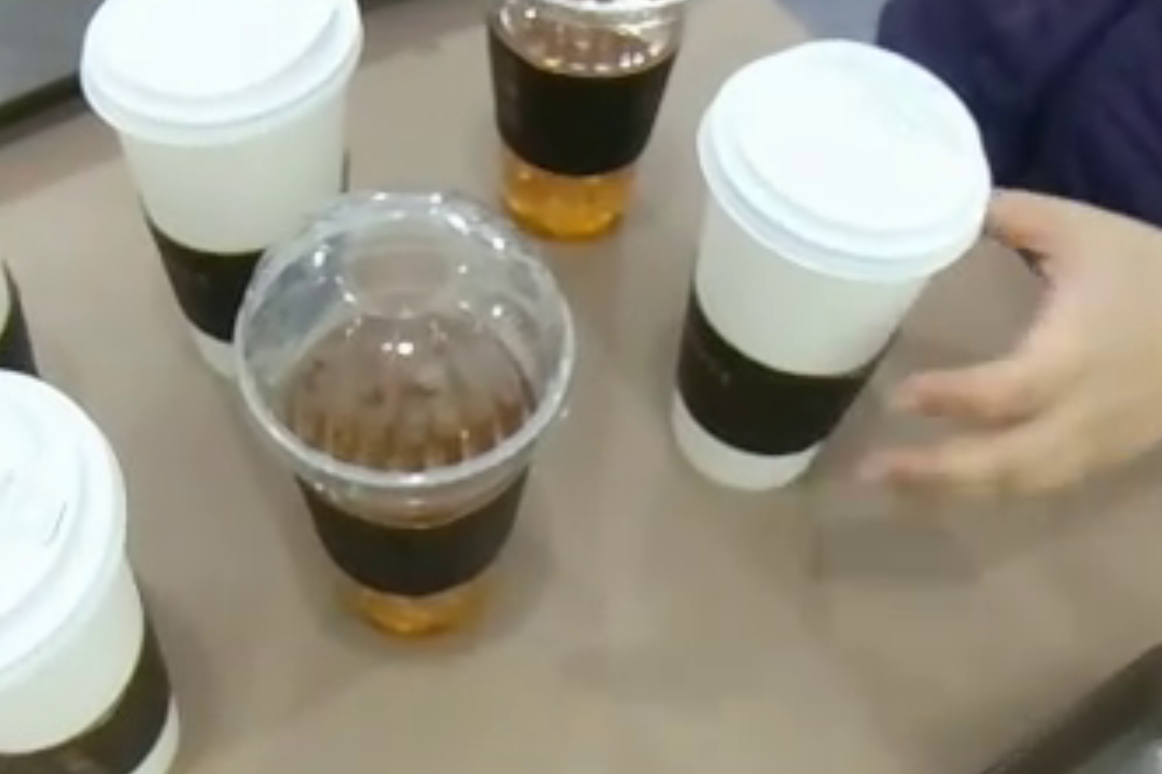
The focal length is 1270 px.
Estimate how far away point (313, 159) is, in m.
0.391
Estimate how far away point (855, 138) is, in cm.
35.6
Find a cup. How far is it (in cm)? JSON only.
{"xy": [407, 337], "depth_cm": 30.3}
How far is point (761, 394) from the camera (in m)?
0.430
